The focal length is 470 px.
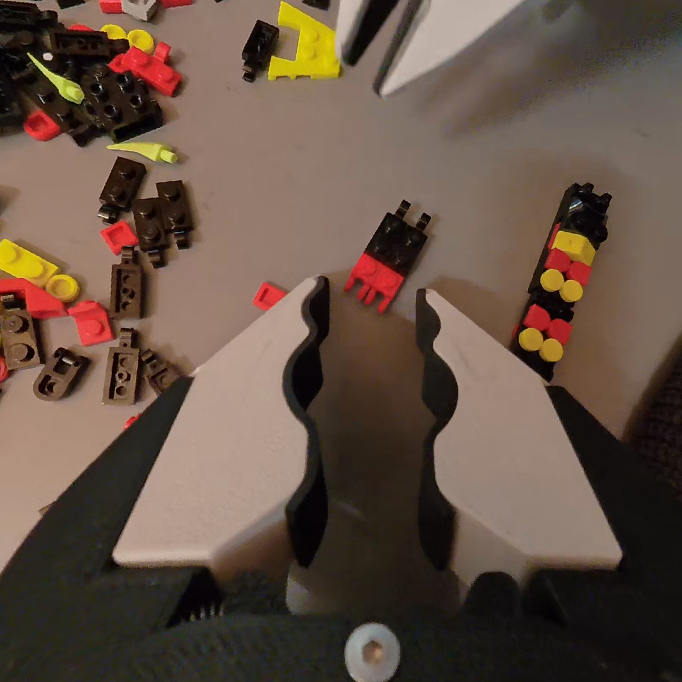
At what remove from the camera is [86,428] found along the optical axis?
0.137 meters

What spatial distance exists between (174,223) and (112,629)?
0.117 meters

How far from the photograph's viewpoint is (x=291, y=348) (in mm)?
105

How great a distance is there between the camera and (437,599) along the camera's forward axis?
14.2 centimetres

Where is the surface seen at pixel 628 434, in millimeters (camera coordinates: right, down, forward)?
(105, 34, 162)

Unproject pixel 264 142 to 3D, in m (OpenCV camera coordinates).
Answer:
(-0.026, -0.069, 0.163)

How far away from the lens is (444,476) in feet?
0.243

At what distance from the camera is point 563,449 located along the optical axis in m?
0.077

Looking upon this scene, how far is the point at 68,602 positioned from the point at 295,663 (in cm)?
3.1

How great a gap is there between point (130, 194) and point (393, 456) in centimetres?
11.5

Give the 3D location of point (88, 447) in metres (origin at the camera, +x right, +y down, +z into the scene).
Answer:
(-0.069, 0.029, 0.136)

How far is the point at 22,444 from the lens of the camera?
0.440 ft

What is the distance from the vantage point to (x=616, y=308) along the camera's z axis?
0.566 feet

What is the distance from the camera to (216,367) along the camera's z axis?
4.00 inches

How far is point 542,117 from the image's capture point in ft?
0.606
